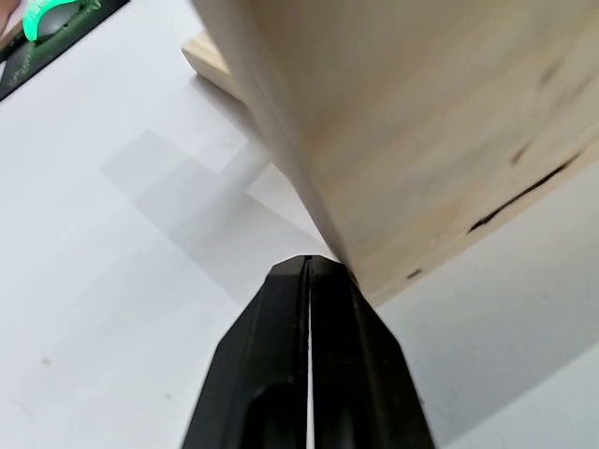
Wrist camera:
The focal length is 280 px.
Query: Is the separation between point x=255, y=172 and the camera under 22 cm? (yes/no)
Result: Yes.
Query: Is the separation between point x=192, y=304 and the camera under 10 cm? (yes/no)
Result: No.
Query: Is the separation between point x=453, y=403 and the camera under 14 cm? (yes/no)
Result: Yes.
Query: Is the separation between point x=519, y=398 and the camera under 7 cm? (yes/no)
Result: No.
